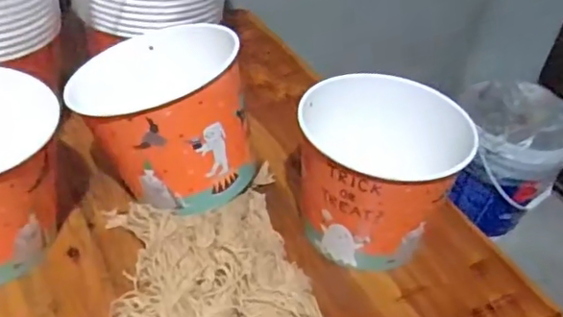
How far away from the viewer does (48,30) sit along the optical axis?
1.874 ft

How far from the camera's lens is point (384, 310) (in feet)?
1.704

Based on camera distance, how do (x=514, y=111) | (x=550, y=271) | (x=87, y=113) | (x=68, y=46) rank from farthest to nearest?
(x=550, y=271)
(x=514, y=111)
(x=68, y=46)
(x=87, y=113)

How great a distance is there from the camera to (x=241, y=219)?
1.764ft

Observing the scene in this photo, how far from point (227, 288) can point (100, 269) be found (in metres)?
0.149

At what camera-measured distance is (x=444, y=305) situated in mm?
527

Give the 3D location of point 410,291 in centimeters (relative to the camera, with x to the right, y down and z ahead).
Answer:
(12.3, 12.7, 53.7)

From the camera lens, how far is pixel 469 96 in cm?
142.4

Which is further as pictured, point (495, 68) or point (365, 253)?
point (495, 68)

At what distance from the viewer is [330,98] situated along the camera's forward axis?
553mm

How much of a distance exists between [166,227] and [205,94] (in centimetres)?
12.8

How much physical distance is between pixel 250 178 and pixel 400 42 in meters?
1.043

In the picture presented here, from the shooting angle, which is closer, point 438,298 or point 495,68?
point 438,298

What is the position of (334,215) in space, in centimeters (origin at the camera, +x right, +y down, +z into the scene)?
(4.9, 5.2, 51.5)

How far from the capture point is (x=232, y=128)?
52.6 cm

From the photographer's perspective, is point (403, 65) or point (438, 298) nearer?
point (438, 298)

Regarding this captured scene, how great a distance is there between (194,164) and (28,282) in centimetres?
17.8

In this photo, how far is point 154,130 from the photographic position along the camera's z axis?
478mm

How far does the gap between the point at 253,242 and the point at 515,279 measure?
26.3 centimetres

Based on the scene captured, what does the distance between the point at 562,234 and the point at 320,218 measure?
47.81 inches

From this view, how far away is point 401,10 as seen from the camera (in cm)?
146.7

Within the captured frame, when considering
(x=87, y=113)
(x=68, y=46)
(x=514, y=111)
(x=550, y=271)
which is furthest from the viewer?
(x=550, y=271)

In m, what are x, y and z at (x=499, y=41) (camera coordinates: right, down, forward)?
(0.538, -0.289, 1.389)
